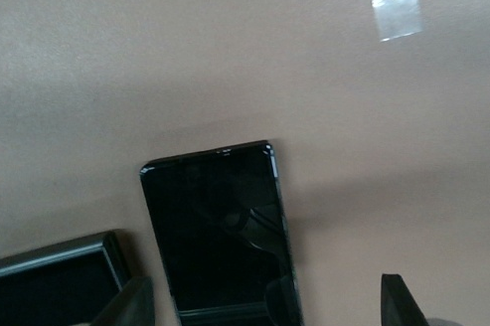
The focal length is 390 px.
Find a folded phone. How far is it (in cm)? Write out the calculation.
Position in the image: (47, 292)
Edges: (36, 249), (75, 325)
Span in pixels = √((75 - 36)² + (325 - 249)²) = 85 px
Real span ≈ 4.7 cm
Depth = focal length × real span / span in pixels = 390 × 4.7 / 85 = 21.6 cm
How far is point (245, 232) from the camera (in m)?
0.21
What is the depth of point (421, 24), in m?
0.20
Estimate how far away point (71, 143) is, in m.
0.20
